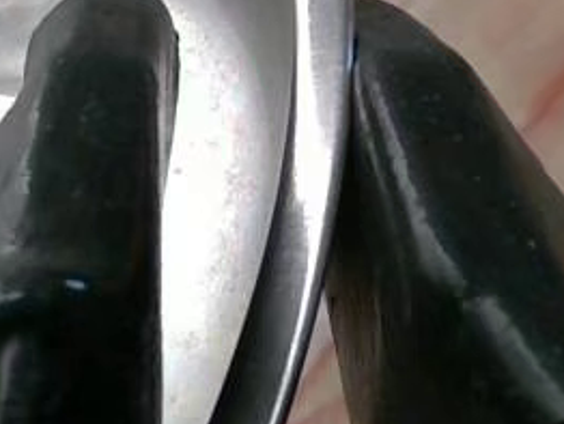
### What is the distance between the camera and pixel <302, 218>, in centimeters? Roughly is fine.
7 centimeters

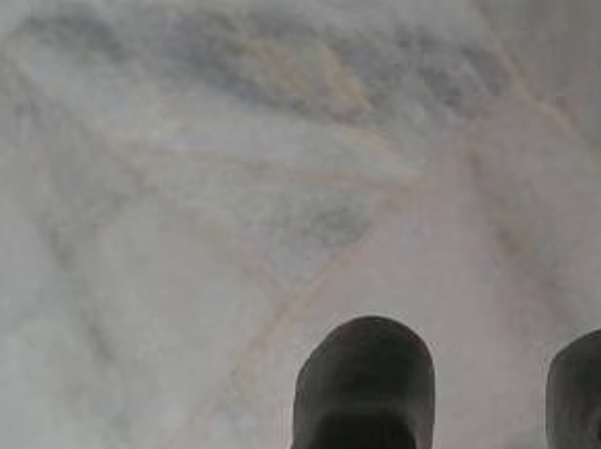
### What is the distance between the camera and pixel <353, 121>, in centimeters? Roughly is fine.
64 centimeters

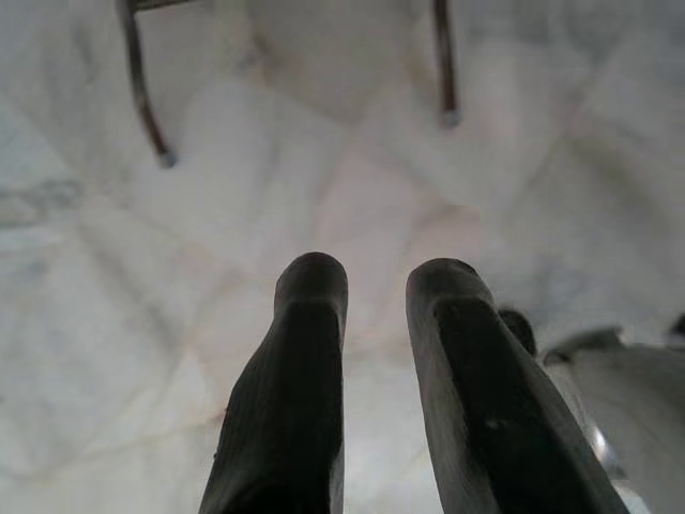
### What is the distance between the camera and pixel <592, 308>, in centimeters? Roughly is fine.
59 centimeters

